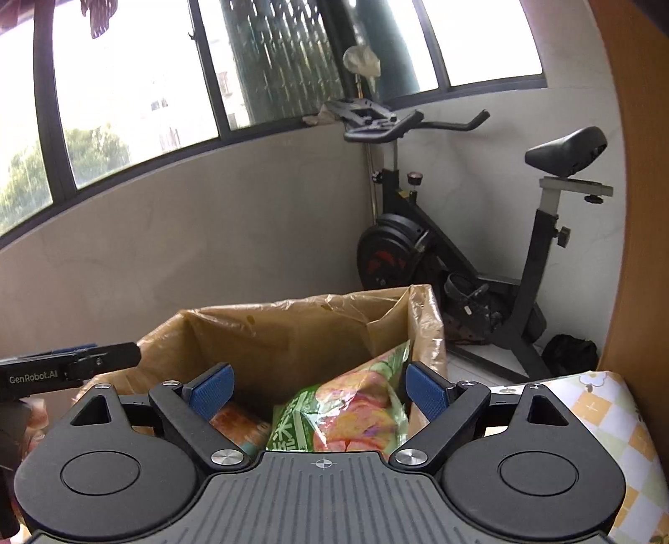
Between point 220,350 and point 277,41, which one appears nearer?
point 220,350

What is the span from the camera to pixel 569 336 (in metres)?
0.852

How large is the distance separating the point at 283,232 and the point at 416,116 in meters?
0.757

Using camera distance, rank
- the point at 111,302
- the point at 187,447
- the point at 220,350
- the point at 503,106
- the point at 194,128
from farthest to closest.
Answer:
the point at 194,128 > the point at 111,302 > the point at 503,106 > the point at 220,350 > the point at 187,447

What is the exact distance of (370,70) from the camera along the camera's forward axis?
1180 millimetres

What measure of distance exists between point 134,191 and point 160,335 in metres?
0.879

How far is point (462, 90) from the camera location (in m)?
0.964

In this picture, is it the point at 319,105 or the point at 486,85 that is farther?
the point at 319,105

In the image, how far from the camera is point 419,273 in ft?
3.521

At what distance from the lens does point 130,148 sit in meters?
1.010

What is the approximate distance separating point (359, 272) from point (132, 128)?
46.79 inches

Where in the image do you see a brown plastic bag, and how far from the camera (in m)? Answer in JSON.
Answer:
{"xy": [292, 327], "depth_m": 0.289}

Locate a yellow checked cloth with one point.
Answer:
(606,414)

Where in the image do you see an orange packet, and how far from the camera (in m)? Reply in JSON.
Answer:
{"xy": [238, 423], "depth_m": 0.284}

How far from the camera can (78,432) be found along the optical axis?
54mm

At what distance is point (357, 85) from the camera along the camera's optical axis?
1.290 meters

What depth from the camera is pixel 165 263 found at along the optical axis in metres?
1.043

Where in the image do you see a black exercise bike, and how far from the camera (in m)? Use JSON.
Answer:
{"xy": [527, 279], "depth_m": 0.734}

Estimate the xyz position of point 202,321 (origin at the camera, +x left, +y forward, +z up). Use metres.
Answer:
(0.132, 0.335, -0.030)

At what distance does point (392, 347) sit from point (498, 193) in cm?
98.1

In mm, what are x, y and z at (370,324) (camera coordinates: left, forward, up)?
(-42, 261, -26)
